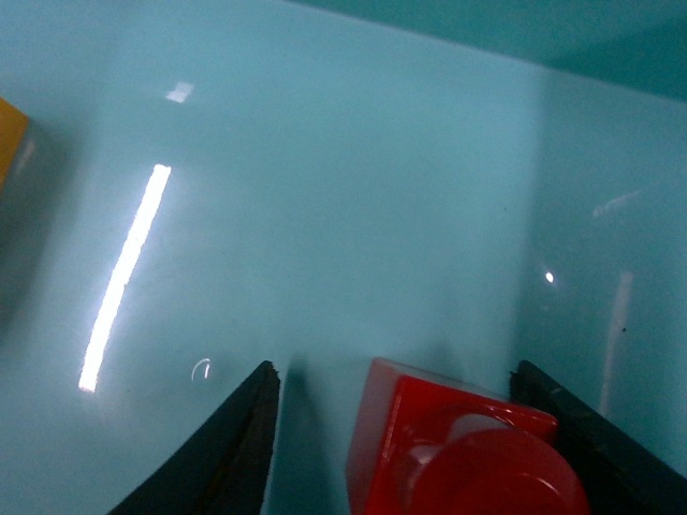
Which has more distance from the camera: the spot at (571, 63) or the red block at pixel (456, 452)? The spot at (571, 63) sits farther back.
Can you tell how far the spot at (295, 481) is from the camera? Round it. I'd say 4 inches.
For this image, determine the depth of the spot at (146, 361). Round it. I'd estimate 4 inches.
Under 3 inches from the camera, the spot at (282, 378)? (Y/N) N
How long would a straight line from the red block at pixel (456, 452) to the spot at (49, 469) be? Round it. The distance is about 4 inches.
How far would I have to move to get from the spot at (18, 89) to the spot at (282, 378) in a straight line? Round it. About 4 inches, straight-line.
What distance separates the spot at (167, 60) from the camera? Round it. Approximately 5 inches.
